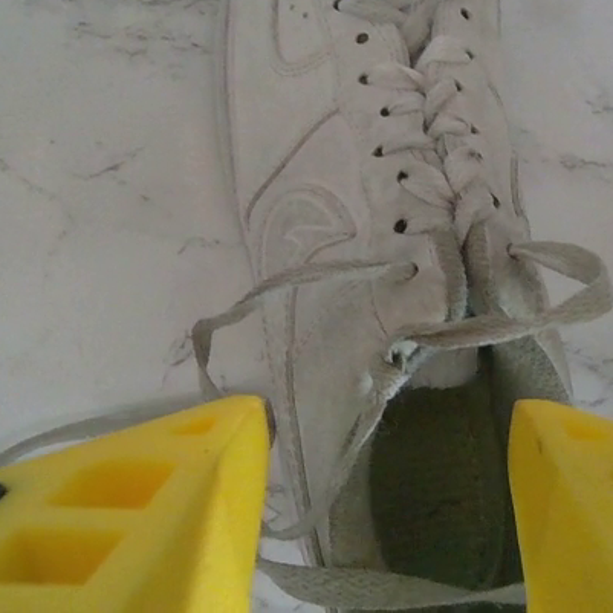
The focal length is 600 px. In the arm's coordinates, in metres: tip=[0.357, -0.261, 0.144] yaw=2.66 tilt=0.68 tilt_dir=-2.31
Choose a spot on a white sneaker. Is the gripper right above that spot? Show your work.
White sneaker: pixel (387, 155)
Where the gripper would land: (361, 405)
Gap right in the picture ≈ 0.008 m
Gap up in the picture ≈ 0.060 m
Picture right, in the arm's axes = (cos(yaw), sin(yaw)) = (cos(2.66), sin(2.66)) = (-0.886, 0.463)
Picture up, in the arm's axes = (-sin(yaw), cos(yaw)) = (-0.463, -0.886)
Move = gap right × picture right + gap up × picture up = 0.008 × (-0.886, 0.463) + 0.060 × (-0.463, -0.886) = (-0.035, -0.049) m
Goal = tip + move = (0.357, -0.261) + (-0.035, -0.049) = (0.322, -0.310) m
Length of the move = √((-0.035)² + (-0.049)²) = 0.060 m
Lined up (within 0.02 m)? 0.060 ≥ 0.02, so no
